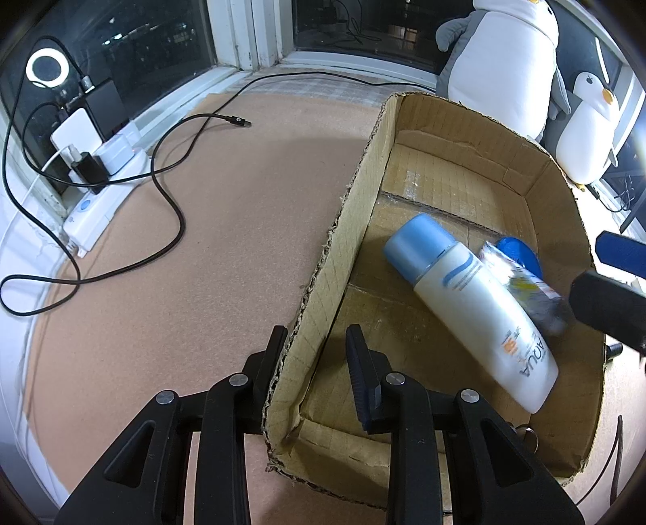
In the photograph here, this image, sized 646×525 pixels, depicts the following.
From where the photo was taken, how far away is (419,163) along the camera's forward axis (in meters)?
0.197

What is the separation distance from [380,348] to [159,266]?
0.528 ft

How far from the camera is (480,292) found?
0.110m

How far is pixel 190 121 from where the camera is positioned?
258 mm

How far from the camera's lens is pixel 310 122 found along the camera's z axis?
0.783 feet

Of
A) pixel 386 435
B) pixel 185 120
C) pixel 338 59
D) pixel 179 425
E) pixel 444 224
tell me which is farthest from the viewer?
pixel 338 59

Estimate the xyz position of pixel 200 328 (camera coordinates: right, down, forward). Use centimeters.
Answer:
(-7.2, 3.7, 13.8)

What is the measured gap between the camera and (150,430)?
0.050m

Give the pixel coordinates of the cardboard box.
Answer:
(355, 210)

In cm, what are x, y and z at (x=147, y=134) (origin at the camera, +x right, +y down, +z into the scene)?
(-22.5, -17.7, 23.6)

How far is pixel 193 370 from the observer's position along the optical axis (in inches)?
4.93

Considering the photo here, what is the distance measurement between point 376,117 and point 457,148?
105 mm

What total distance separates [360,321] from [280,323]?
1.80 inches

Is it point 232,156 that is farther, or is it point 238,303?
point 232,156

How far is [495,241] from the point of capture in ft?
0.524

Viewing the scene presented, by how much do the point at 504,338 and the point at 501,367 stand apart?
16mm

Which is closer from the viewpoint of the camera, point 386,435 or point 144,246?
point 386,435

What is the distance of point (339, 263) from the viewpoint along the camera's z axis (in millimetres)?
111
